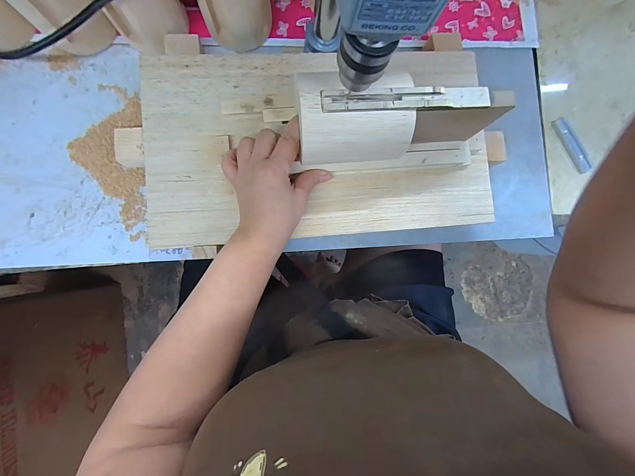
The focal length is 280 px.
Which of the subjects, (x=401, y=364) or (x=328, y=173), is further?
(x=328, y=173)

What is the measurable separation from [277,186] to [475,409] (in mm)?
213

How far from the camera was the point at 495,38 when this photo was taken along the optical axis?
1.258ft

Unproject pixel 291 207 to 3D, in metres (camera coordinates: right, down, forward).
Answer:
(-0.024, -0.029, 0.266)

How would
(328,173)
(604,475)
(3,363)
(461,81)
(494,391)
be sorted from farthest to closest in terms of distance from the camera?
(3,363) > (461,81) > (328,173) > (494,391) > (604,475)

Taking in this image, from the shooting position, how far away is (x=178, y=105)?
307 millimetres

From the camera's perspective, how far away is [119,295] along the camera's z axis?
0.958 metres

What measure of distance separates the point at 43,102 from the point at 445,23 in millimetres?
507

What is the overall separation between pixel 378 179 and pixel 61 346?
86.7 centimetres

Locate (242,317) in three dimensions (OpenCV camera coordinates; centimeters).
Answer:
(-6.7, 7.1, 25.0)

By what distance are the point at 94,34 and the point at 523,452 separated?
20.57 inches

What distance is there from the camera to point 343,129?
23.5 centimetres

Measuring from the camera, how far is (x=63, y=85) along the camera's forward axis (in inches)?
12.78

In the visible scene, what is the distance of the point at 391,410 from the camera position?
0.160 m

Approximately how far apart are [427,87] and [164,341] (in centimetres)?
30.5

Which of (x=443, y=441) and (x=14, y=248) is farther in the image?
(x=14, y=248)

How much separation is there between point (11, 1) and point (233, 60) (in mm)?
204

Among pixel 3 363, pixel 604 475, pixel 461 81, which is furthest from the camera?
pixel 3 363

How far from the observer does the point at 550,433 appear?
0.503 ft

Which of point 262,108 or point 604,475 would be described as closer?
point 604,475

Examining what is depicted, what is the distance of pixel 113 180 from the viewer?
319 mm

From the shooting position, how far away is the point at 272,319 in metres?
0.380

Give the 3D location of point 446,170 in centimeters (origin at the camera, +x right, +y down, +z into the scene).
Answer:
(14.8, -7.8, 32.1)
